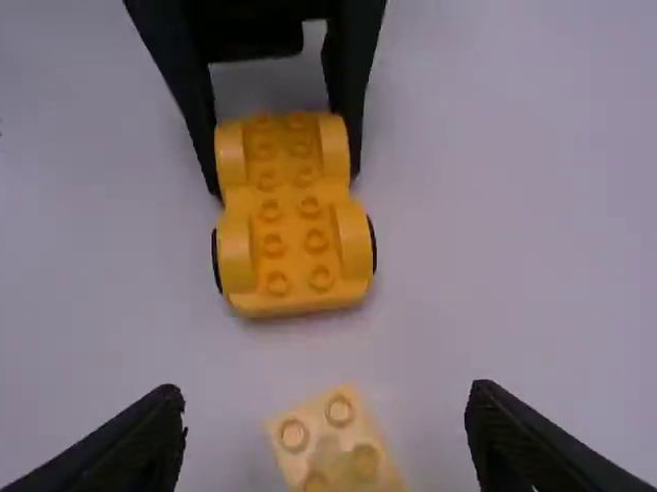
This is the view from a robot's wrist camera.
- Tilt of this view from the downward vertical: 30 degrees
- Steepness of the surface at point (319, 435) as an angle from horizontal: 4 degrees
